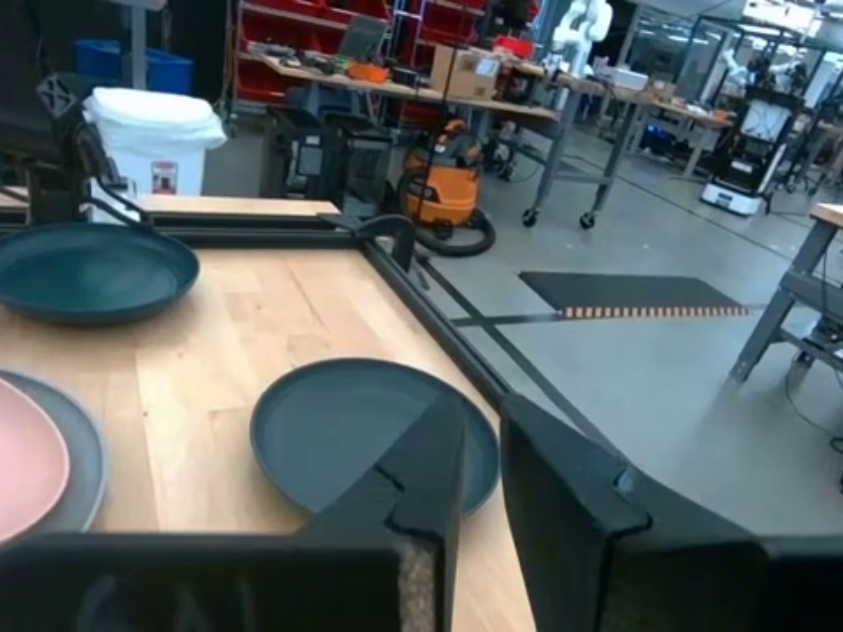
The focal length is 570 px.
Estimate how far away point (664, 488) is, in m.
0.07
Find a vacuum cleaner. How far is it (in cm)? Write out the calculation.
Location: (445, 155)
Opposite edges: (433, 134), (452, 255)
Span in the image = sqrt((452 - 433)**2 + (255 - 134)**2) = 122 px
True span ~ 68.1 cm
Distance from the camera = focal length * true span / span in the image = 570 * 68.1 / 122 = 318.2 cm
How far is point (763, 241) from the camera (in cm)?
474.4
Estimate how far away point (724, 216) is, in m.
5.17
